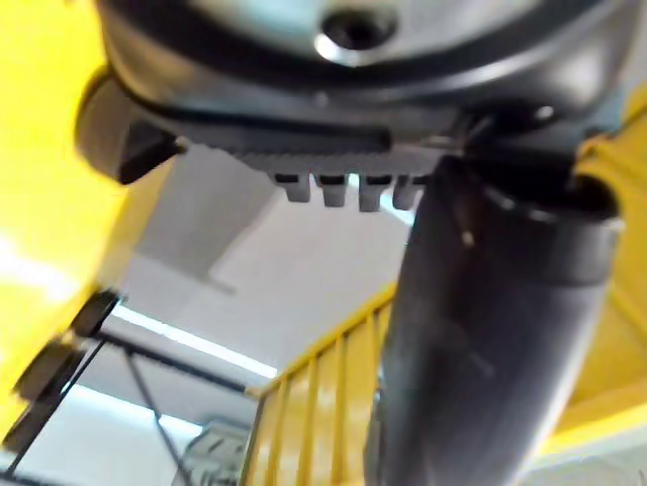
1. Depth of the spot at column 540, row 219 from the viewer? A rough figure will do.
Approx. 4 cm.
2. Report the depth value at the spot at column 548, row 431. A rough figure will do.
Approx. 6 cm.
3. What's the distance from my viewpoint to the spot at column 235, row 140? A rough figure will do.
Approx. 6 cm.
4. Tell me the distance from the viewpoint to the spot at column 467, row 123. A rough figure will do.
Approx. 5 cm.
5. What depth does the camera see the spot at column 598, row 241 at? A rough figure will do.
Approx. 4 cm.
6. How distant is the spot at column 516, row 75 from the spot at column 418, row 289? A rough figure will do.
Approx. 4 cm.
